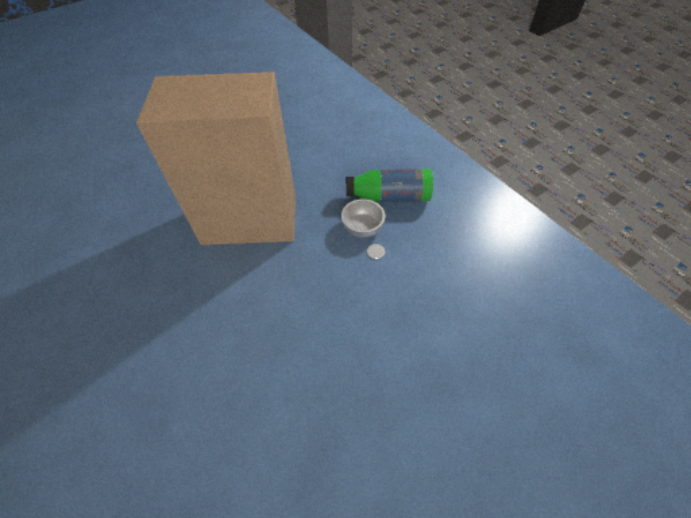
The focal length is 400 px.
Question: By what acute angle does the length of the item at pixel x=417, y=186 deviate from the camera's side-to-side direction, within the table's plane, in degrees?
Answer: 1

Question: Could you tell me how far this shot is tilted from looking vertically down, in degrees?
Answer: 35

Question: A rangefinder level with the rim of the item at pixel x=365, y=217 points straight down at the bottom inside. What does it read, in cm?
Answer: 2

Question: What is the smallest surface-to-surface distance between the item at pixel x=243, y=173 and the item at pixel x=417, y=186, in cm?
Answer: 8

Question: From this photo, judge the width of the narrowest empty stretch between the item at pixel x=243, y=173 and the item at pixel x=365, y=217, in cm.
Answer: 7

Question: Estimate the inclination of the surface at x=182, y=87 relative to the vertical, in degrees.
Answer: 90

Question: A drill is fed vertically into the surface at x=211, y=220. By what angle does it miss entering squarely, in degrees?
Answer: 90

